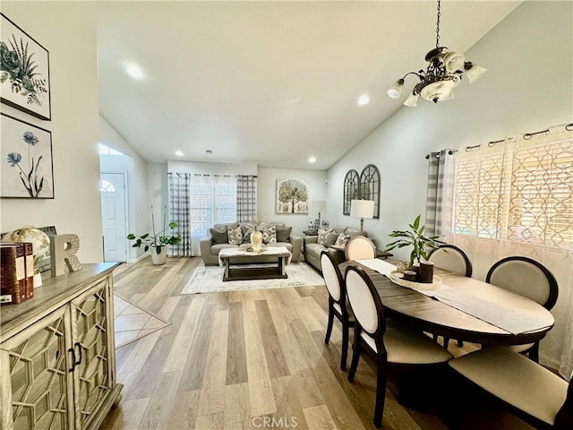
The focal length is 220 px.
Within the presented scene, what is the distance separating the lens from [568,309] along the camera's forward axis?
71.3 inches

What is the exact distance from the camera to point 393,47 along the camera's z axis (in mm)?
2438

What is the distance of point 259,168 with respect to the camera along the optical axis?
6145 mm

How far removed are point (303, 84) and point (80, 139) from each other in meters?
2.55

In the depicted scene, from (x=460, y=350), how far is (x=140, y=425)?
2.70 metres

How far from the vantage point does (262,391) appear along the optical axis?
1609 millimetres

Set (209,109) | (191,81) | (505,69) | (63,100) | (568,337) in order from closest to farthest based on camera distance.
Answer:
1. (63,100)
2. (568,337)
3. (505,69)
4. (191,81)
5. (209,109)

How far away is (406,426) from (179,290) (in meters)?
3.21

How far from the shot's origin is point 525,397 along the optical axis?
3.47ft

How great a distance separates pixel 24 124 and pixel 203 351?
6.74 ft

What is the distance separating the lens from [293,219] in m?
6.40

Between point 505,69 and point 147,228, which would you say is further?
point 147,228

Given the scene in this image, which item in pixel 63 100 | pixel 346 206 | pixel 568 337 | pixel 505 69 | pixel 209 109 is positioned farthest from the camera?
pixel 346 206

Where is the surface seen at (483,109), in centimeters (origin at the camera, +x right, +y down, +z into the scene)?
(221, -118, 242)

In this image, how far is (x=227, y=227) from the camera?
530 centimetres

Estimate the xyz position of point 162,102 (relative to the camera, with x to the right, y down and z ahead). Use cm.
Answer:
(-186, -169, 325)

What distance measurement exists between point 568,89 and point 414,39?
1.40 metres

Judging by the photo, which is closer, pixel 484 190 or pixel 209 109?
pixel 484 190

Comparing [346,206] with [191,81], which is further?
[346,206]

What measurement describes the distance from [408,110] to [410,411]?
3747mm

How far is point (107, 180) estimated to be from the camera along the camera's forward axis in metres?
4.75

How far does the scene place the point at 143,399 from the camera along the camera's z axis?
5.02 ft

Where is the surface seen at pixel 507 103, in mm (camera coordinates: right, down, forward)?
(2247, -1135, 2209)
